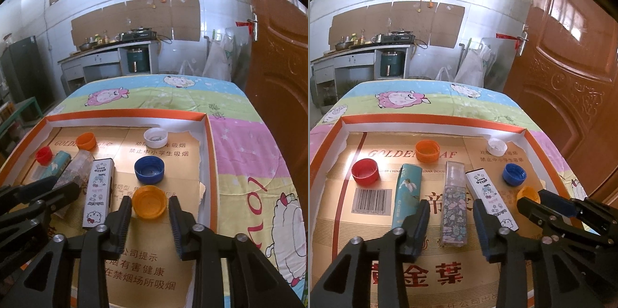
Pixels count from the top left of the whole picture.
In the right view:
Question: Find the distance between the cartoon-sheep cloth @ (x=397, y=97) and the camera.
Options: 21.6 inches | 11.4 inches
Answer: 11.4 inches

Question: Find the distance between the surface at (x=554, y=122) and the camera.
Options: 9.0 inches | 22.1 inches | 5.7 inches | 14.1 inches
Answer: 22.1 inches

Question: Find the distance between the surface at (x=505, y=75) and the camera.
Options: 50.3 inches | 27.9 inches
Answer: 50.3 inches

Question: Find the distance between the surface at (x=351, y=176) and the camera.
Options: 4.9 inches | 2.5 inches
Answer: 4.9 inches

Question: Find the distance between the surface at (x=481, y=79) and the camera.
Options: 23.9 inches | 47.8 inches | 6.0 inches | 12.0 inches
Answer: 47.8 inches

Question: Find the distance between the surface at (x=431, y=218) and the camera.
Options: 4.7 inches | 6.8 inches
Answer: 4.7 inches

